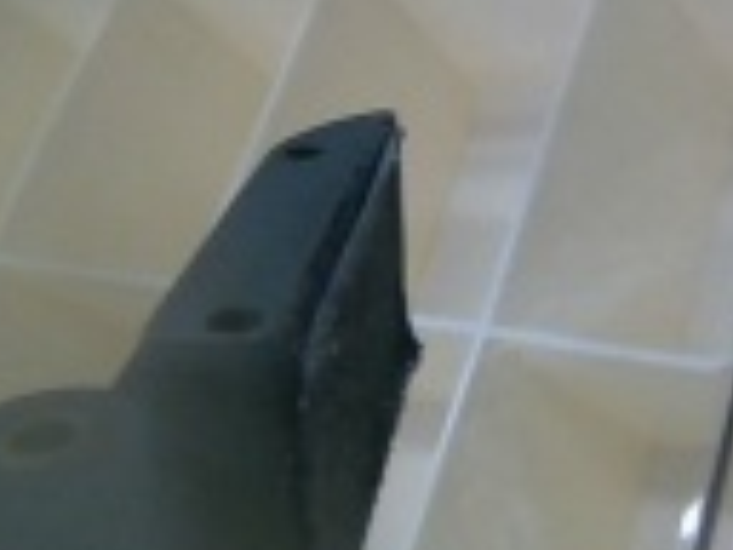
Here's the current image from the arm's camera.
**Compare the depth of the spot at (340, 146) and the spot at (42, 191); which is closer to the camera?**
spot at (340, 146)

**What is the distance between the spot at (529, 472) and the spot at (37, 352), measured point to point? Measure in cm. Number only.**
10.3

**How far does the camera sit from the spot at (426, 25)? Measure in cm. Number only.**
22.2

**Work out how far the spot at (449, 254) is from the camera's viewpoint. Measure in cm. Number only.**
23.3

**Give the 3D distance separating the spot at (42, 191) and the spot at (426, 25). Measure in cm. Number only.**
7.6

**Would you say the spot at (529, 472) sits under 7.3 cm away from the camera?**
No

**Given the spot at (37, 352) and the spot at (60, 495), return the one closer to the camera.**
spot at (60, 495)

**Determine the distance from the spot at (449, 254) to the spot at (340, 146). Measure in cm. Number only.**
13.8

